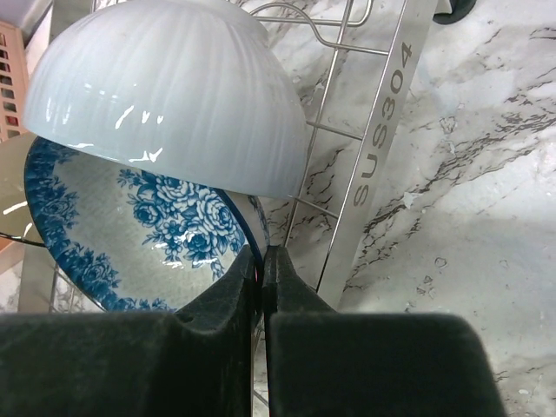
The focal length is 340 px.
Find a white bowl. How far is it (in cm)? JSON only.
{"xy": [167, 87], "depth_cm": 10.2}
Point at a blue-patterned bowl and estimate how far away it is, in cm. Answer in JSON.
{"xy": [142, 239], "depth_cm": 18.5}
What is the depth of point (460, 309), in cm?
17.5
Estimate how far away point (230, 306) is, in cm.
8.3
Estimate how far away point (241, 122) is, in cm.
11.1
